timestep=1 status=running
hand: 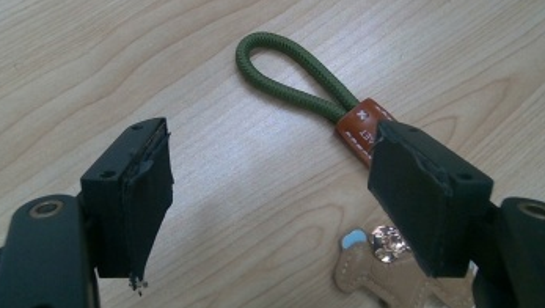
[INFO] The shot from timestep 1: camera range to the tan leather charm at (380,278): 5.7 inches
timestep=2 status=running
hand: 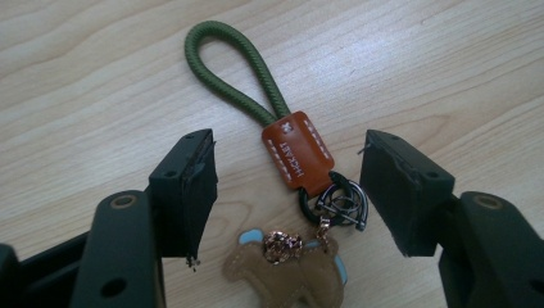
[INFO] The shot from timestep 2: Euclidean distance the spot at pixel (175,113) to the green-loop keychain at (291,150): 2.5 inches
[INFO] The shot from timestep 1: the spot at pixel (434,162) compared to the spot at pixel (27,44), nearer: the spot at pixel (434,162)
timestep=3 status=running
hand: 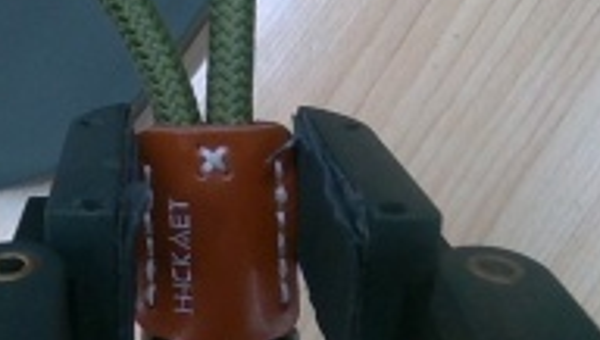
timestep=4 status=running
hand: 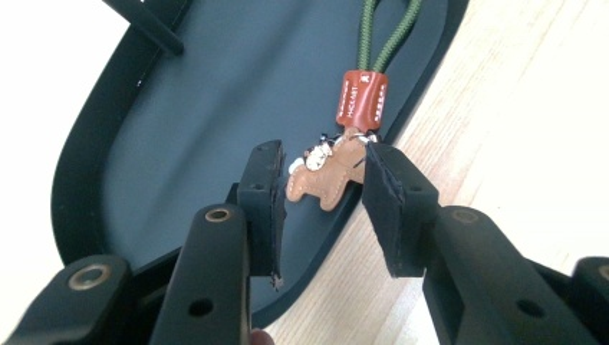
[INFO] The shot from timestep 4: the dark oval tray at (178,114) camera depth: 7.8 inches
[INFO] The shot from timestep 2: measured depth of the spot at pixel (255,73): 5.7 inches
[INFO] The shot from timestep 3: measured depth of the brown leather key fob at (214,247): 3.9 inches
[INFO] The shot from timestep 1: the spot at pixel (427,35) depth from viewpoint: 7.7 inches
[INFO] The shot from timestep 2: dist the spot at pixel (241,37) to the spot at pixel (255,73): 0.8 inches
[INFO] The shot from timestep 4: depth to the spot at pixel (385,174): 3.6 inches
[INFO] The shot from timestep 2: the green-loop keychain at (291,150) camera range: 5.3 inches
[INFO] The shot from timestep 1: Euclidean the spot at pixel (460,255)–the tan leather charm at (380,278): 2.9 inches
